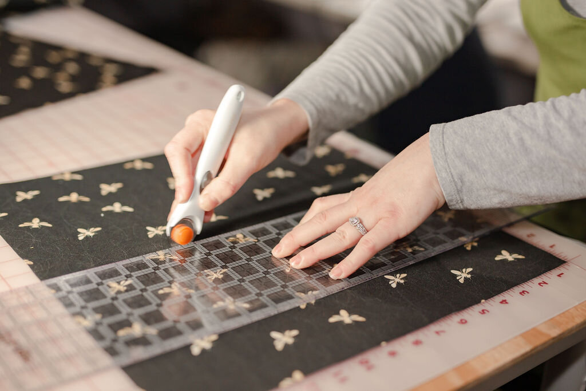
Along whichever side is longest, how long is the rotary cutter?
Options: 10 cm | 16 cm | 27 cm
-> 16 cm
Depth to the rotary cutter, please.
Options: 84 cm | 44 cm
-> 84 cm
